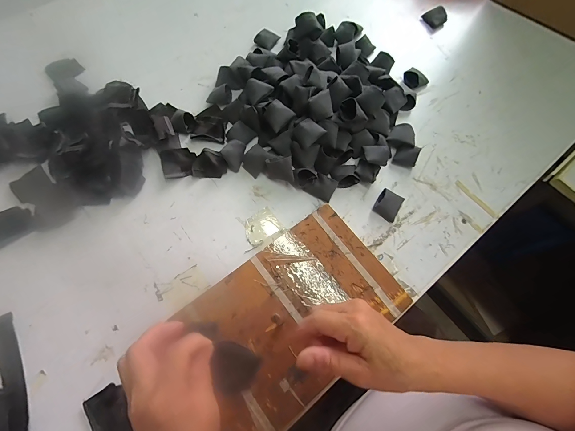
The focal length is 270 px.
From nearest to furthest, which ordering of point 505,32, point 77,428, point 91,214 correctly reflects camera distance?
1. point 77,428
2. point 91,214
3. point 505,32

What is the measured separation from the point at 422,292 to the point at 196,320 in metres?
0.30

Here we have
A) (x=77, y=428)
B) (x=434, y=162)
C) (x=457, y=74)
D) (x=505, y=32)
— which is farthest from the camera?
(x=505, y=32)

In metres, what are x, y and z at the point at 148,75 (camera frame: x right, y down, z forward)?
(-0.249, -0.251, 0.490)

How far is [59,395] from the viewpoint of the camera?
1.029ft

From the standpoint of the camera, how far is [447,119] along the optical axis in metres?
0.48

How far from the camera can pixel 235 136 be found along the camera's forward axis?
0.44 meters

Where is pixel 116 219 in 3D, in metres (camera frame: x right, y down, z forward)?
(-0.248, 0.005, 0.396)

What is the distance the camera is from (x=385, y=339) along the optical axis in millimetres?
229

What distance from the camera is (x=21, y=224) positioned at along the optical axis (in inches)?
15.17

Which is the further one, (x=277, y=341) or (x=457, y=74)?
(x=457, y=74)

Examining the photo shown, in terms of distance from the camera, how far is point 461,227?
41.4 cm

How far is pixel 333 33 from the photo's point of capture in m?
0.53

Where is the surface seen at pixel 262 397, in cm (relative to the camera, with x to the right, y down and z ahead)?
(-2.8, 21.0, 31.5)

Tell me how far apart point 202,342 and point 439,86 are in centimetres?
58.6

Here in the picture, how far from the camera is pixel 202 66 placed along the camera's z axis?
0.51 metres

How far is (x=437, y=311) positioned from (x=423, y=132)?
86.3 centimetres

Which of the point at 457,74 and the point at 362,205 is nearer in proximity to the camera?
the point at 362,205

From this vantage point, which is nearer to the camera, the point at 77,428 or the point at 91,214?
the point at 77,428

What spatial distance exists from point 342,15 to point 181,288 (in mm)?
624

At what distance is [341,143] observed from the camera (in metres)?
0.42

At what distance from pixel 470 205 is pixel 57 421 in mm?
608

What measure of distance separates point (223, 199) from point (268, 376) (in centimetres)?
24.5
